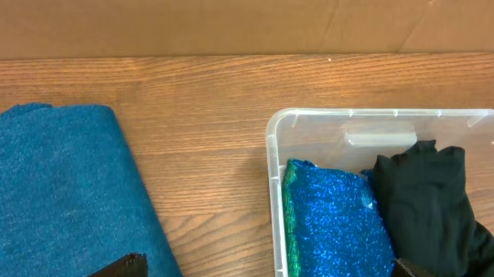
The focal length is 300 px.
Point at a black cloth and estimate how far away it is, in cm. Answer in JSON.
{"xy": [440, 238], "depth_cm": 32.5}
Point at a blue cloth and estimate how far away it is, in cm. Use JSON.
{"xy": [66, 216], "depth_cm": 31.5}
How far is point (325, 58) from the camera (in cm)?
49.6
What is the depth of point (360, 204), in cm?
34.8
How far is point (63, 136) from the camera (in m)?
0.337
